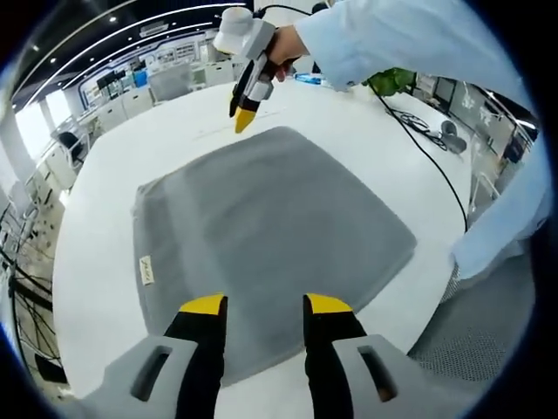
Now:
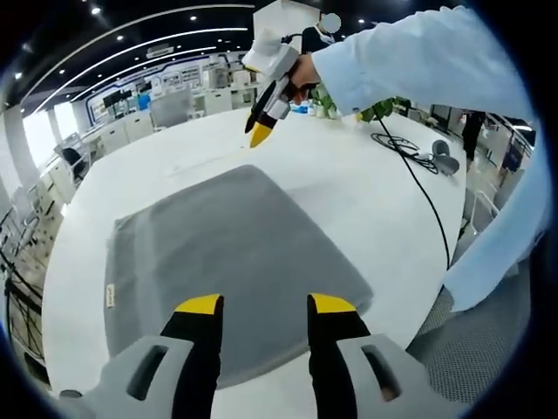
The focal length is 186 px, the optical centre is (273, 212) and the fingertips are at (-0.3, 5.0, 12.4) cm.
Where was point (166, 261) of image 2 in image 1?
[211, 225]
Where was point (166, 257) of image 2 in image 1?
[209, 220]
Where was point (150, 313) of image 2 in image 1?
[204, 284]
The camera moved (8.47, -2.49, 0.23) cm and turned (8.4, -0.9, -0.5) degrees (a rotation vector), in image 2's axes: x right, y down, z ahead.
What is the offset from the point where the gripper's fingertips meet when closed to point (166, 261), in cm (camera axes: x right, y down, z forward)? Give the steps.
Match in image 1: (211, 225)
Lens distortion: too large to triangulate
Depth ≈ 23.9 cm
Right of the camera ≈ -16.0 cm
Down from the camera ≈ 7.3 cm
Offset = (right, down, depth) - fingertips = (-16.0, 7.3, 23.9) - (-0.3, 5.0, 12.4) = (-15.7, 2.3, 11.5) cm
Between the fingers? no
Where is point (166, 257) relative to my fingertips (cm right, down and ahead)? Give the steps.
Match in image 1: (209, 220)
Lens distortion: too large to triangulate
Depth ≈ 24.5 cm
Right of the camera ≈ -16.5 cm
Down from the camera ≈ 6.8 cm
Offset = (right, down, depth) - fingertips = (-16.5, 6.8, 24.5) - (-0.3, 5.0, 12.4) = (-16.2, 1.8, 12.1) cm
Between the fingers? no
